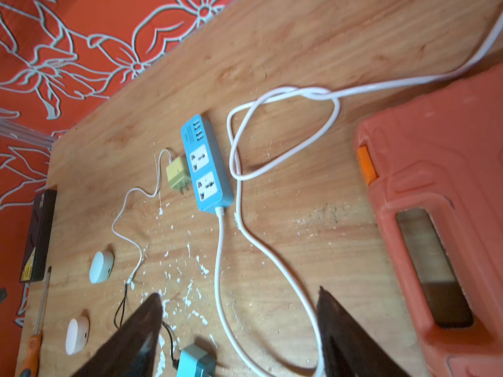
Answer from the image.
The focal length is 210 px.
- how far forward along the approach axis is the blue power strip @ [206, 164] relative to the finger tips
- Something like 25.2 centimeters.
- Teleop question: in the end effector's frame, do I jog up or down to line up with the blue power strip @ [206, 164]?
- Go down.
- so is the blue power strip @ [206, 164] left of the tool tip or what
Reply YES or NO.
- YES
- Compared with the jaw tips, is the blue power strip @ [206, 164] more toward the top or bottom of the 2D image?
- The blue power strip @ [206, 164] is closer to the top edge than the jaw tips.
